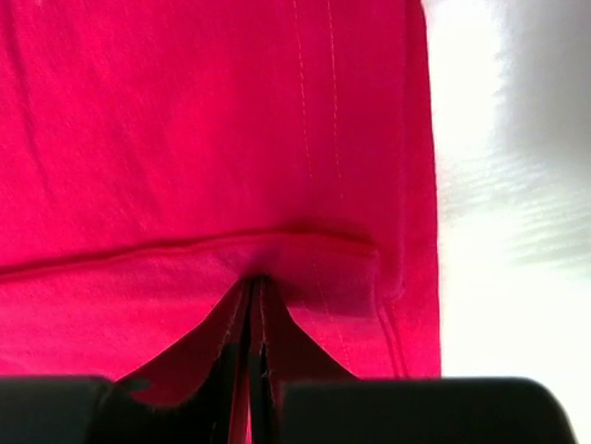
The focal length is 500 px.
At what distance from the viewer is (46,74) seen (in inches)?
4.58

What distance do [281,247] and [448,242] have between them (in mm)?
48

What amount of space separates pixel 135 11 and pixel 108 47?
11 millimetres

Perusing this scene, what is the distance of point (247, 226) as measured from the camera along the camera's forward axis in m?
0.14

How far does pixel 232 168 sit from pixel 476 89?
62 mm

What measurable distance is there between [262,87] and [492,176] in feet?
0.21

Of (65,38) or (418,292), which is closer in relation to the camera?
(65,38)

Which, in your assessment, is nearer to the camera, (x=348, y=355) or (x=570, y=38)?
(x=570, y=38)

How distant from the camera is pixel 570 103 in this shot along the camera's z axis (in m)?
0.12

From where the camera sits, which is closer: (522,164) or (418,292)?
(522,164)

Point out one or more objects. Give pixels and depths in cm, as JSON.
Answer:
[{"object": "red shirt", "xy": [120, 108], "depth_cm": 12.1}]

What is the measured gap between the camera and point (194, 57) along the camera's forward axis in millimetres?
113

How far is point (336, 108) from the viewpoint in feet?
0.39

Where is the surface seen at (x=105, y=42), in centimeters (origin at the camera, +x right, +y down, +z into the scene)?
(-4.4, -4.1, 11.2)

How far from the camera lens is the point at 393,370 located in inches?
6.61

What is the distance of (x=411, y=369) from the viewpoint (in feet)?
0.55

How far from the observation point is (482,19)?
0.11 meters

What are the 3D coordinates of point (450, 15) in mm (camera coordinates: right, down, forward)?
(33, -44, 107)
